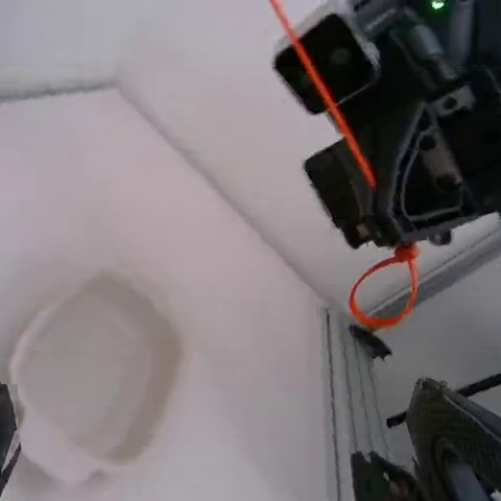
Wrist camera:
The true width of the white bowl is 14.2 centimeters.
In camera coordinates, the white bowl has a depth of 38.6 centimeters.
